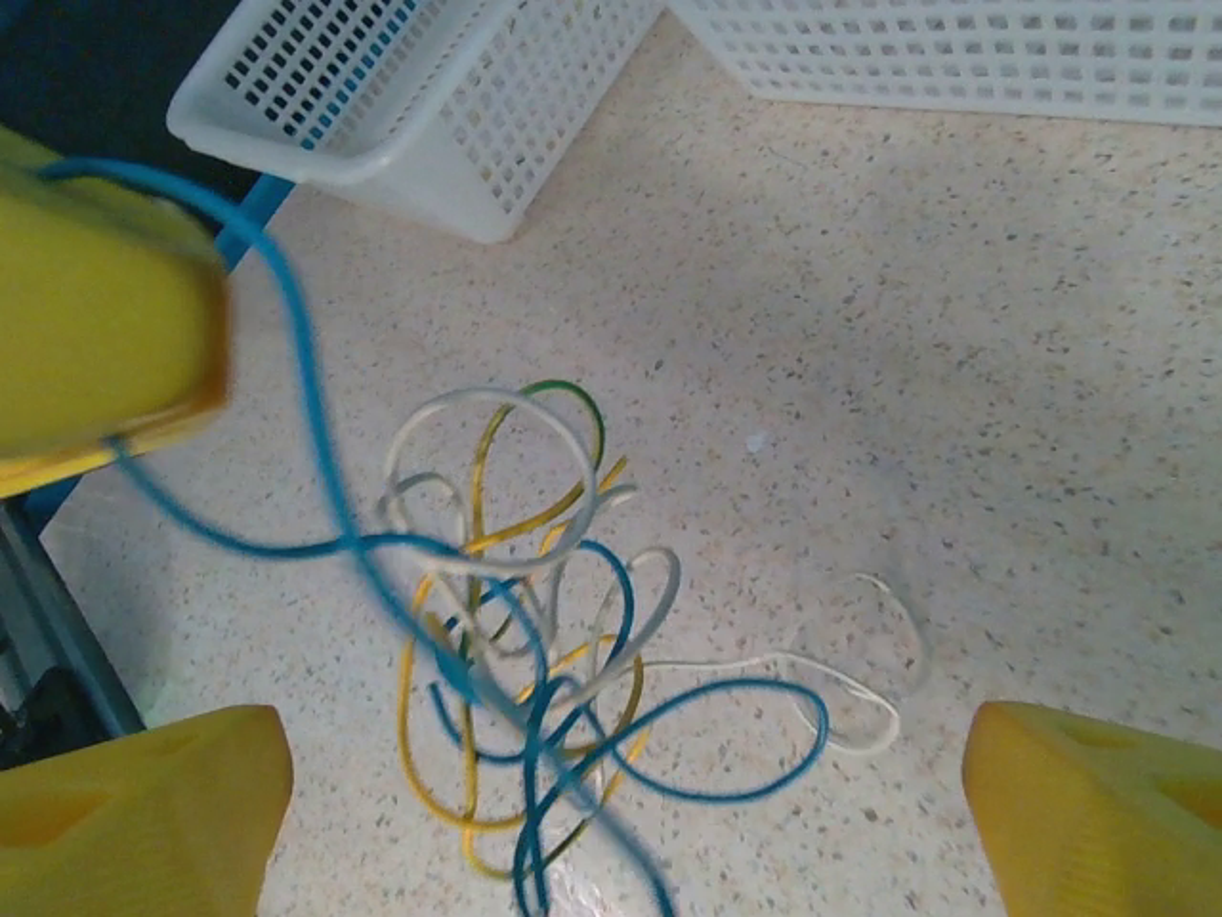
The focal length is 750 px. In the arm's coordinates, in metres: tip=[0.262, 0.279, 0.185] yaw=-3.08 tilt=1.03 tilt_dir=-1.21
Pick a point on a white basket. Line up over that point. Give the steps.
White basket: at (434, 113)
Going straight down, the gripper lands at: (870, 818)
Offset right in the image ≈ -0.119 m
Offset up in the image ≈ 0.272 m
Image right, in the arm's axes = (cos(yaw), sin(yaw)) = (cos(-3.08), sin(-3.08)) = (-0.998, -0.062)
Image up, in the arm's axes = (-sin(yaw), cos(yaw)) = (0.062, -0.998)
Move = offset right × image right + offset up × image up = -0.119 × (-0.998, -0.062) + 0.272 × (0.062, -0.998) = (0.136, -0.264) m
Goal = tip + move = (0.262, 0.279) + (0.136, -0.264) = (0.398, 0.015) m
Distance to move = √(0.136² + (-0.264)²) = 0.297 m
Lined up before moving (within 0.02 m)? 0.297 ≥ 0.02, so no
